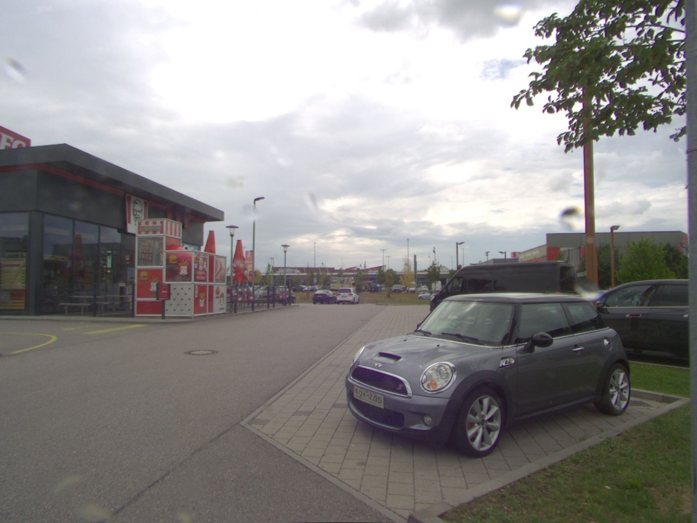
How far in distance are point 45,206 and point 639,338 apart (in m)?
20.5

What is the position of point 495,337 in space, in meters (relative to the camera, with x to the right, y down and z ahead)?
(1.96, 0.98, 5.72)

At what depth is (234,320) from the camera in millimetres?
17402

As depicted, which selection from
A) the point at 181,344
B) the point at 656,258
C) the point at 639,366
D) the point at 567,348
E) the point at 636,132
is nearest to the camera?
the point at 636,132

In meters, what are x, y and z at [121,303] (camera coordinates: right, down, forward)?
(-11.54, 2.04, 21.38)

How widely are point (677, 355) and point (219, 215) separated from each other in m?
27.5

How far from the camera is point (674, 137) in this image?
12.9ft

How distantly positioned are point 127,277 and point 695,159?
2453 cm

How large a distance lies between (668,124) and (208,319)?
1611 centimetres

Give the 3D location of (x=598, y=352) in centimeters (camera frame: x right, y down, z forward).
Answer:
(286, 100, 495)

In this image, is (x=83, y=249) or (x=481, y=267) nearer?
(x=83, y=249)

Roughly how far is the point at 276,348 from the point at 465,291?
1266 cm

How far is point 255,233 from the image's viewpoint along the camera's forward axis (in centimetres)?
2317

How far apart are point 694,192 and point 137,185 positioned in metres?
22.7

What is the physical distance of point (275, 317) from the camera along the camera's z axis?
63.1 feet

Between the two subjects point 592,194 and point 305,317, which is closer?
point 592,194

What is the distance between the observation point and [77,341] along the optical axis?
403 inches

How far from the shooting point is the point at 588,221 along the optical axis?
843 centimetres

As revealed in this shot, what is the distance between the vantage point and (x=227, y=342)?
1090cm

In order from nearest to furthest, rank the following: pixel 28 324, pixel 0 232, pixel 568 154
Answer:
pixel 568 154
pixel 28 324
pixel 0 232

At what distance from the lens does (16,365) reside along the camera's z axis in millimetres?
7340

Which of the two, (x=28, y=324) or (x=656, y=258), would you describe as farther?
(x=656, y=258)

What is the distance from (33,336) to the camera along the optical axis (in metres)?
11.0
